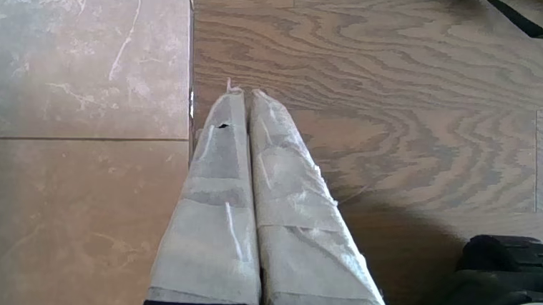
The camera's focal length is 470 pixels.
Taking depth into account, what's the distance between the spot at (112, 236) and the spot at (514, 113)?
a. 20.0 centimeters
b. 32.7 centimeters
c. 53.5 centimeters
d. 87.4 centimeters
Answer: c
The spot at (406, 199) is how far from the spot at (454, 46)?
a. 34.1 centimeters
b. 20.5 centimeters
Answer: b
Along the viewing direction, how far away is the spot at (304, 69)?
a. 28.5 centimeters
b. 13.6 centimeters
c. 59.8 centimeters
d. 6.5 centimeters
Answer: c
what is distance of the spot at (454, 46) to the camera
a. 43.1 centimeters
b. 29.9 centimeters
c. 62.0 centimeters
d. 20.8 centimeters
Answer: c
I need to know: is the spot at (134, 41) over 30 centimeters from the camera?
a. Yes
b. No
Answer: a
From this vantage point, how far off is the spot at (96, 88)?
a. 13.1 centimeters
b. 56.2 centimeters
c. 27.1 centimeters
Answer: b
Give me the depth of the spot at (514, 113).
a. 107.9 centimeters
b. 37.3 centimeters
c. 63.5 centimeters
Answer: c
How far into the scene is the spot at (112, 236), counting from the camera?
a. 38.0 centimeters
b. 57.3 centimeters
Answer: b
